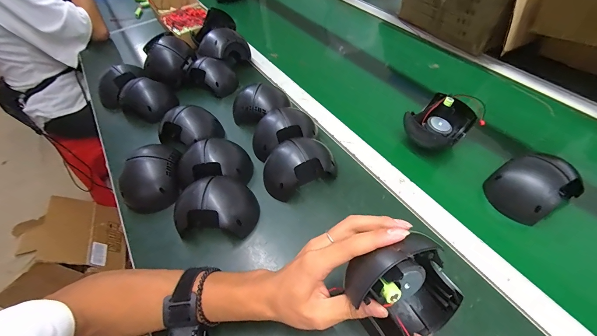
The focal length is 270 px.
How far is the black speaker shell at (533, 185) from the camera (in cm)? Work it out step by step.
Edges: (495, 209), (568, 162)
Actual size ≈ 13.3 cm
Apparent size = sqrt((568 - 495)^2 + (209 - 162)^2) = 87 px
Distance = focal length * actual size / apparent size = 270 * 13.3 / 87 = 41.3 cm
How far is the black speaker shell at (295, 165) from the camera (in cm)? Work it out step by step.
Edges: (264, 183), (331, 152)
Actual size ≈ 12.8 cm
Apparent size = sqrt((331 - 264)^2 + (183 - 152)^2) = 74 px
Distance = focal length * actual size / apparent size = 270 * 12.8 / 74 = 46.7 cm
